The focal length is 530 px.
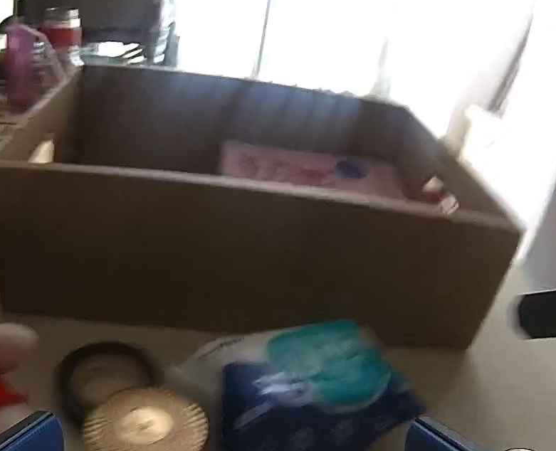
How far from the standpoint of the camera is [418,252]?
319mm

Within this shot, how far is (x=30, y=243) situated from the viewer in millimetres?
307

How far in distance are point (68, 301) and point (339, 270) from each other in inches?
6.77

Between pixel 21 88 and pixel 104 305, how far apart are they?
72.2 centimetres

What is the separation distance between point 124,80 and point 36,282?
25.6 centimetres

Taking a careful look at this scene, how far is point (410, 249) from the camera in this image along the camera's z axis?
12.54 inches

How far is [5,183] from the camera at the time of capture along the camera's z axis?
287 mm

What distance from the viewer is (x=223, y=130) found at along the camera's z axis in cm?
53.9

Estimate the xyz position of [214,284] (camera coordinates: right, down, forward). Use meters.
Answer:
(-0.038, 0.035, 0.324)

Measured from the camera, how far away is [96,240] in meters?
0.309

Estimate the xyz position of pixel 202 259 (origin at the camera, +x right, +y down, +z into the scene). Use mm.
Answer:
(-44, 20, 316)

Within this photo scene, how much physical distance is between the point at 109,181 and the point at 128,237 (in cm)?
3.7

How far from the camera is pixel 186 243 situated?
311 millimetres

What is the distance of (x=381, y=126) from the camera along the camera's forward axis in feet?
1.793

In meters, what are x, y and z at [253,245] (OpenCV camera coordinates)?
(-0.014, 0.011, 0.313)

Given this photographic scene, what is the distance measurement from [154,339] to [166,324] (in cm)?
1.2

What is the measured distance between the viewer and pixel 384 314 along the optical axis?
339mm
